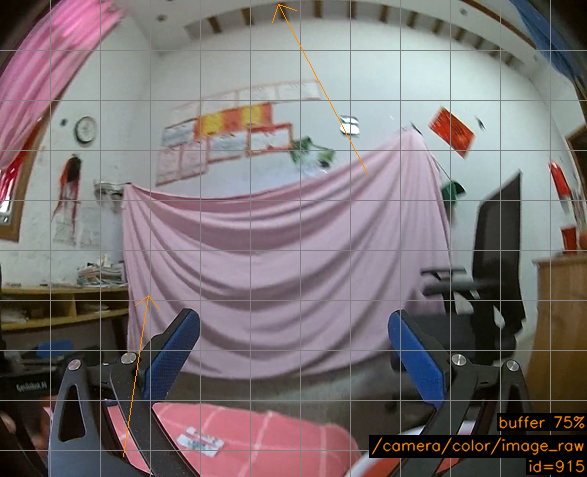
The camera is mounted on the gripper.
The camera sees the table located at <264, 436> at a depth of twenty-seven centimetres.
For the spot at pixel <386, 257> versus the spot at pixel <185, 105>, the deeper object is the spot at pixel <185, 105>.
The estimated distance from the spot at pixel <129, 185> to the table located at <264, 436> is one hundred fifty-two centimetres.
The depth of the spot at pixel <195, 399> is one hundred two centimetres.
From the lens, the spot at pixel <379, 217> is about one hundred six centimetres away.
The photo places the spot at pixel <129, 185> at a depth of one hundred sixteen centimetres.
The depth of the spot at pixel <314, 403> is one hundred one centimetres.
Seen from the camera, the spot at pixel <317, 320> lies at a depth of one hundred one centimetres.
